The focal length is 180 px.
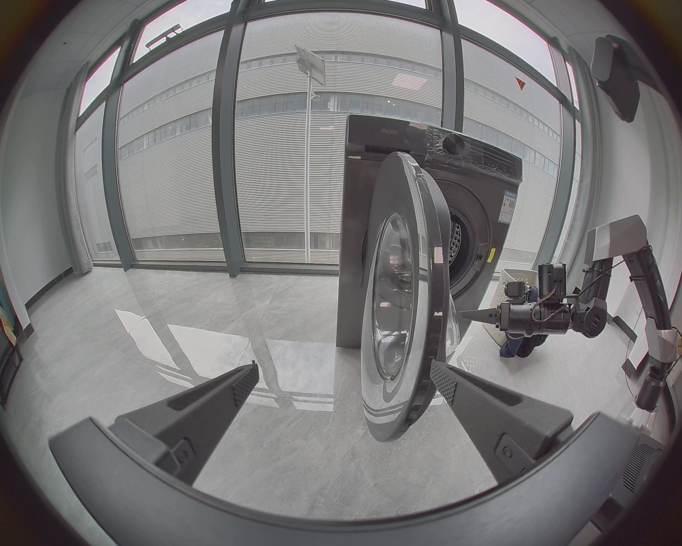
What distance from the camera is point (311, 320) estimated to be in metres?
0.931

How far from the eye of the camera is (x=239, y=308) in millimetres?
969

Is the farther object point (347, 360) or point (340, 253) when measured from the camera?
point (347, 360)

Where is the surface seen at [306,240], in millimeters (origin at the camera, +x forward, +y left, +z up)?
(1322, 244, 236)

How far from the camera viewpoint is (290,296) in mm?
1118

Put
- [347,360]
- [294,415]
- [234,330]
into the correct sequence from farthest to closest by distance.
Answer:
[234,330] → [347,360] → [294,415]

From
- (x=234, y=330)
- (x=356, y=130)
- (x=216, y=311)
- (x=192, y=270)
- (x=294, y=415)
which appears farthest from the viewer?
(x=192, y=270)

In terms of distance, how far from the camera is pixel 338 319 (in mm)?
685

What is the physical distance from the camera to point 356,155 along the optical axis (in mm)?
432

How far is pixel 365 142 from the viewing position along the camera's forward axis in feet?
1.335

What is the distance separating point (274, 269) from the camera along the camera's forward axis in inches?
53.48

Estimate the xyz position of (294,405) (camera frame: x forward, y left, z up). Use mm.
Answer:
(533, 156, -450)

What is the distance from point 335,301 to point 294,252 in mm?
532

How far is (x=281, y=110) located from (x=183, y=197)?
98.4 centimetres

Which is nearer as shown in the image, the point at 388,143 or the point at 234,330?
the point at 388,143

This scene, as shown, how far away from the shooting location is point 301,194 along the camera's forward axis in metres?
1.171

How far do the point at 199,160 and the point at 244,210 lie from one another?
521 mm

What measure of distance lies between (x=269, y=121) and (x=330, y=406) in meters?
1.545

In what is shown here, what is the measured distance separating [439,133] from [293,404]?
3.081 ft

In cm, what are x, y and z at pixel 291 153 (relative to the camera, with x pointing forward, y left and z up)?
(104.5, 31.3, 77.0)

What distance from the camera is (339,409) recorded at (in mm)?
533

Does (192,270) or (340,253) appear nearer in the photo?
(340,253)

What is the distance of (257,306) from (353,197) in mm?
831
